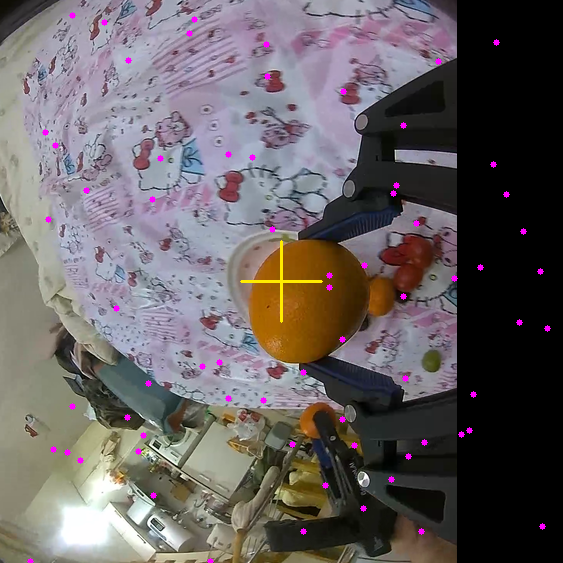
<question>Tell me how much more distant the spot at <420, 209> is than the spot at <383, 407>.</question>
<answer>Around 112 mm.</answer>
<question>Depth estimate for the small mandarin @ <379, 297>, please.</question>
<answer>Around 224 mm.</answer>
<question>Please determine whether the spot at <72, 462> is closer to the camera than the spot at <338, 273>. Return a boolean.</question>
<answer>False</answer>
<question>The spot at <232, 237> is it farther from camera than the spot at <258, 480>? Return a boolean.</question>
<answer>False</answer>
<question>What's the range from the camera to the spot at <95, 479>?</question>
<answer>Around 1846 mm.</answer>
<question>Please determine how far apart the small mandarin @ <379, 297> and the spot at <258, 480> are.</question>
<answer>Around 2417 mm.</answer>
